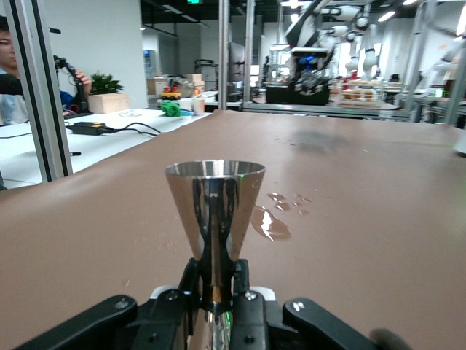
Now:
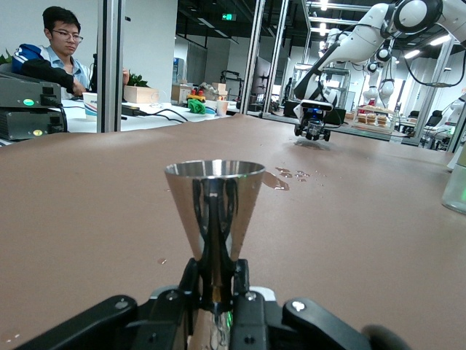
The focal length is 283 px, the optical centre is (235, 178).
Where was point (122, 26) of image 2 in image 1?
[48, 44]
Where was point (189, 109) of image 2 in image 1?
[163, 113]
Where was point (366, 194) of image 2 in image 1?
[383, 219]
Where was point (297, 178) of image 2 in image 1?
[295, 208]
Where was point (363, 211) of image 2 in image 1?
[389, 258]
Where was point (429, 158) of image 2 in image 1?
[429, 137]
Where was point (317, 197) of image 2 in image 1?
[326, 241]
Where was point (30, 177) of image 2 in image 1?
out of view
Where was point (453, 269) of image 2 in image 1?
out of view
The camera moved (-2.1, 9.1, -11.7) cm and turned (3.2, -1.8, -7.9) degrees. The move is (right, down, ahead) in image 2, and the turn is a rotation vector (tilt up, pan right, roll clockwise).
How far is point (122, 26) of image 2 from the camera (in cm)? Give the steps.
In image 1: (48, 44)
Lens distortion: small
Without the rotation = (48, 44) rotated by (-3.2, 1.8, 7.9) degrees = (83, 43)
Disparity in x = 83 - 122 = -39 px
Pixels from centre = 83 - 235 = -152 px
Depth = (focal length * move right - pixels from centre * move ahead) / disparity = (283 * (-2.1) - (-152) * (-11.7)) / (-39) = (-594.3 - 1778.4) / (-39) = -2372.7 / (-39) = 60.8 cm
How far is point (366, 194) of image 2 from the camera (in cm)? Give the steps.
In image 1: (383, 219)
Lens distortion: small
Without the rotation = (383, 219) rotated by (-3.2, 1.8, 7.9) degrees = (388, 257)
Disparity in y = 257 - 194 = 63 px
Pixels from centre = 257 - 178 = 79 px
Depth = (focal length * move down - pixels from centre * move ahead) / disparity = (283 * 9.1 - 79 * (-11.7)) / 63 = (2575.3 - (-924.3)) / 63 = 3499.6 / 63 = 55.5 cm
